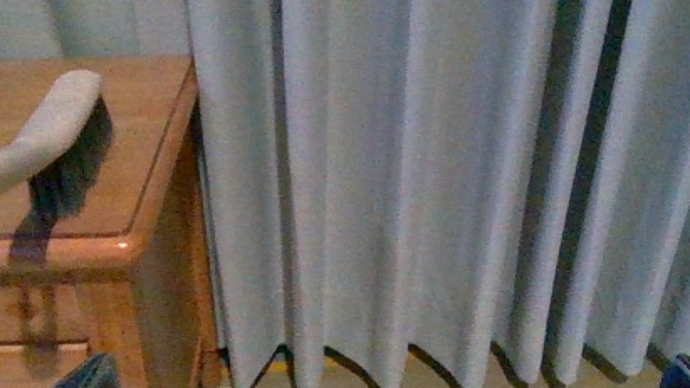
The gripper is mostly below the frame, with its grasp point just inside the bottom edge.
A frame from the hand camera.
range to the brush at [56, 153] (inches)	17
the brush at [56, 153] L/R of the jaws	left
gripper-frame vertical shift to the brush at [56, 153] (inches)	4 down
